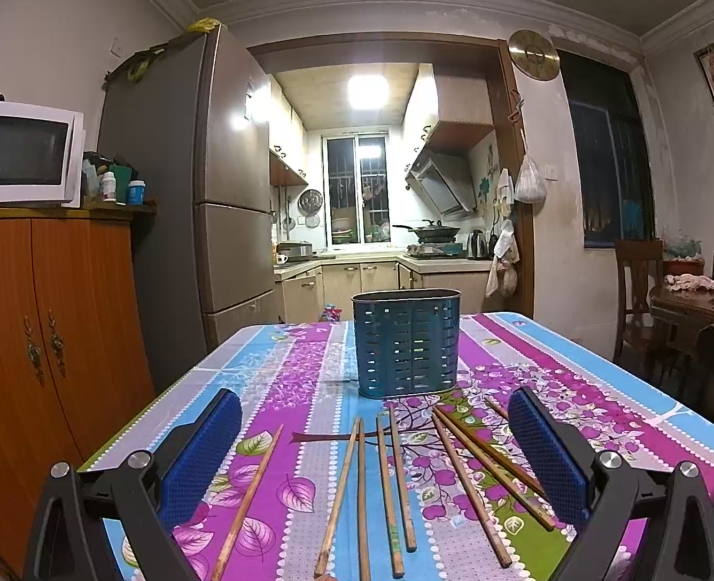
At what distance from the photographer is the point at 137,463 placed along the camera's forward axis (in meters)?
0.063

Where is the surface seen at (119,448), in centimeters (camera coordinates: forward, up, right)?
(29.8, -19.5, -30.1)

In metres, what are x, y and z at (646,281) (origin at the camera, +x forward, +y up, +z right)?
(1.473, 0.061, 1.810)

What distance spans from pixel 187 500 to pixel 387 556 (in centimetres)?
19.2

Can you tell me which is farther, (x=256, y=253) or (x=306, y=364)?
(x=256, y=253)

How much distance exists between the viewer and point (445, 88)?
1.711 metres

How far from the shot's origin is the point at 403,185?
3.687 meters

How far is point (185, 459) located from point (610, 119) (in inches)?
100.68

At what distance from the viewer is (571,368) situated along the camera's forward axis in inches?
18.23

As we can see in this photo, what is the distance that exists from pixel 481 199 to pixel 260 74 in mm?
1730

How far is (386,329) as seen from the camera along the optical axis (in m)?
0.430

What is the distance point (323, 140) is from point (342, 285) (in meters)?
1.801

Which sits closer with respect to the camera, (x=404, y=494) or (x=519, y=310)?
(x=404, y=494)

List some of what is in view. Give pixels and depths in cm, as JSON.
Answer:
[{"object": "blue perforated utensil holder", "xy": [406, 343], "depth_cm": 43.3}, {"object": "floral-cloth worktop", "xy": [614, 399], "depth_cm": 33.6}]

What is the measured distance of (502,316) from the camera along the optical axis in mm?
839

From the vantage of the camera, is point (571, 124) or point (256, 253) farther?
point (571, 124)

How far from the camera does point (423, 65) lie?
192.6 centimetres

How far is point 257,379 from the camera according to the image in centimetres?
53.2
